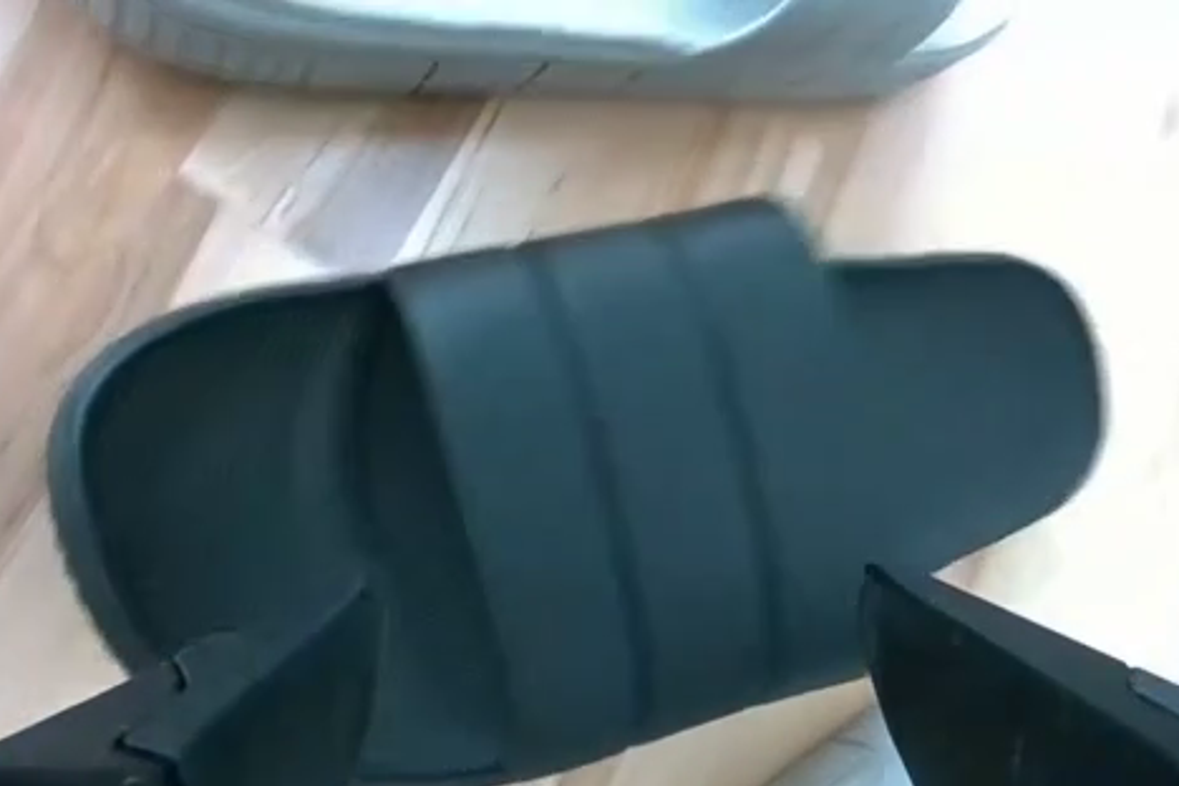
width of the wide strap (millimetres): 70
